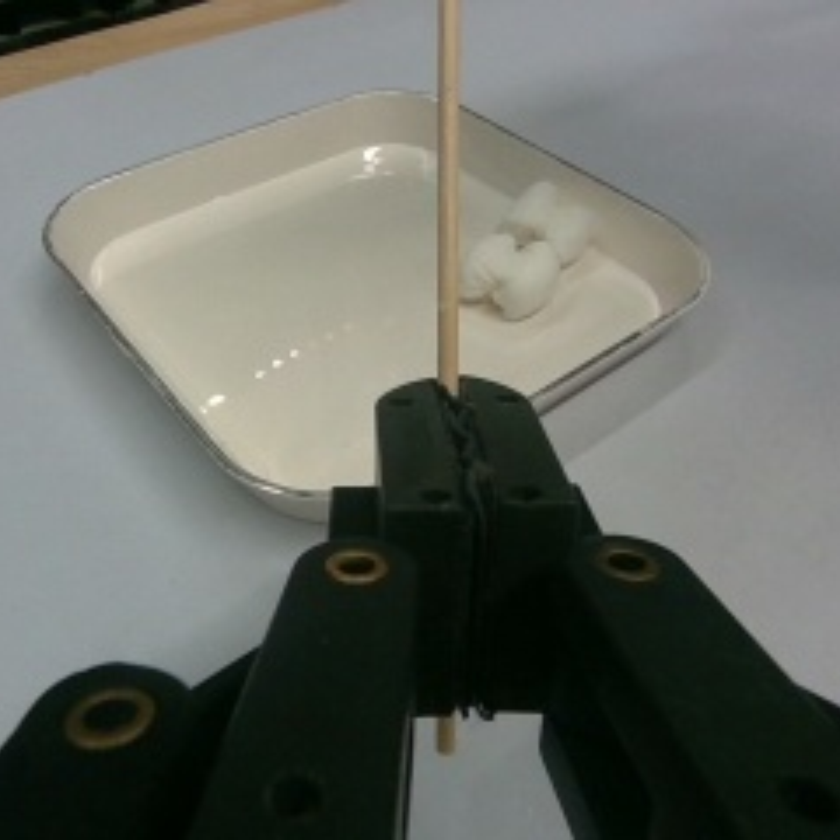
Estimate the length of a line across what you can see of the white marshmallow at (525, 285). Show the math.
True size ≈ 2.3 cm
Endpoints: (502, 313), (554, 252)
Apparent size = √((554 - 502)² + (313 - 252)²) = 80 px
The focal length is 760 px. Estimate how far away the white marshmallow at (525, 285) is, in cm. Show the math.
Depth = focal length × true size / apparent size = 760 × 2.3 / 80 = 21.8 cm
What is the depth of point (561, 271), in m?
0.233
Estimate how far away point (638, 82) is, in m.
0.327
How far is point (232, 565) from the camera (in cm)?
16.6
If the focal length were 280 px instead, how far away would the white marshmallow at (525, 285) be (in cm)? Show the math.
Depth = focal length × true size / apparent size = 280 × 2.3 / 80 = 8.1 cm
